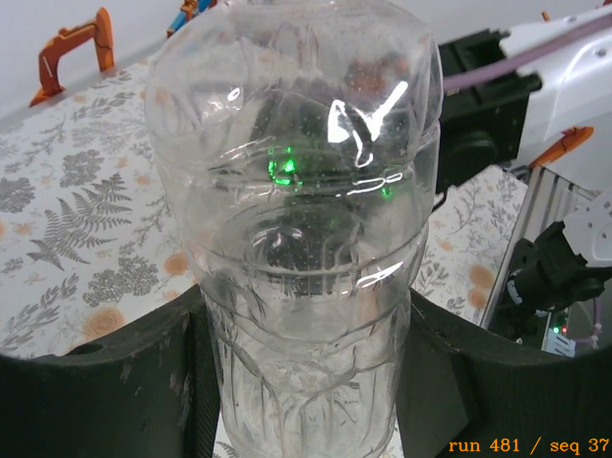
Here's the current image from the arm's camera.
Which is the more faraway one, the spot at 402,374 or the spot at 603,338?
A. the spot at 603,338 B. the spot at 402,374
A
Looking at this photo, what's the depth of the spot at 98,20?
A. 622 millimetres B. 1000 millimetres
A
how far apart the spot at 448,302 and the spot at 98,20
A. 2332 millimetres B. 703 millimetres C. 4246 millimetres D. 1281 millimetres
B
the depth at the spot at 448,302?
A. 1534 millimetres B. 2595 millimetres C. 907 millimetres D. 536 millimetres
D
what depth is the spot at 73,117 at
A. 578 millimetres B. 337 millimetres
A
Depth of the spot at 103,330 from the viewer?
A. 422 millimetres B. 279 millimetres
A
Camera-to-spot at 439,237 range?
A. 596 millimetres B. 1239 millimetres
A
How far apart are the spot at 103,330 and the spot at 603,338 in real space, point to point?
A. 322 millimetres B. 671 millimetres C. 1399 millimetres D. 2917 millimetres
B
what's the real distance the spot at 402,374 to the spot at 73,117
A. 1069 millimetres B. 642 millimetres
B
